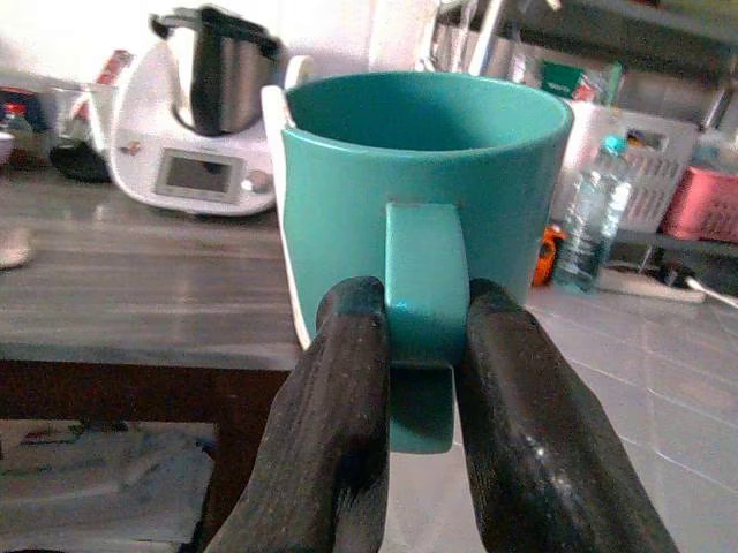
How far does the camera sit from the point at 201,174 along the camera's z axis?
694 millimetres

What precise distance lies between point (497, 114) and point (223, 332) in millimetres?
300

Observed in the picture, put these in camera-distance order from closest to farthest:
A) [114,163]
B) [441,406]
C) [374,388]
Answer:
[374,388] → [441,406] → [114,163]

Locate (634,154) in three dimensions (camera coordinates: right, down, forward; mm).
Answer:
(421, -185, 735)

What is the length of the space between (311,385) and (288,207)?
7.0cm

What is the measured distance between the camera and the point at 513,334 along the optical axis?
7.2 centimetres

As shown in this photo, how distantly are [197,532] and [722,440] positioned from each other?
0.705 meters

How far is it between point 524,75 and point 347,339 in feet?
3.049

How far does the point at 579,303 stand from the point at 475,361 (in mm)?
600

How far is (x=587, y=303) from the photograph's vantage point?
0.617 metres

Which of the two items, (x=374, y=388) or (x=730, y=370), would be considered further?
(x=730, y=370)

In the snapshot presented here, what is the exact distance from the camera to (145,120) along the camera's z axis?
2.320 feet

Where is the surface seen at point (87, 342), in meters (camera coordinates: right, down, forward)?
(-0.210, 0.053, 0.346)

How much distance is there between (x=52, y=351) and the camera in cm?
33.9

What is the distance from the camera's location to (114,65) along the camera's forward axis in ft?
2.769

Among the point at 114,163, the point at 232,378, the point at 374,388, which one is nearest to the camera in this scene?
the point at 374,388

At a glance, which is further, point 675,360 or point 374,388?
point 675,360

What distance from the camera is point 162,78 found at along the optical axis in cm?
72.6

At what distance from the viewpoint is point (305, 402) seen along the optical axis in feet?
0.206

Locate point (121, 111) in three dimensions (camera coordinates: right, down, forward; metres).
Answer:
(-0.374, -0.243, 0.704)

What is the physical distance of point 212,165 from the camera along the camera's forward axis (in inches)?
27.67

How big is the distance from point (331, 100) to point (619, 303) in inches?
23.91

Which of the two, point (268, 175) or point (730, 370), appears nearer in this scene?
point (730, 370)
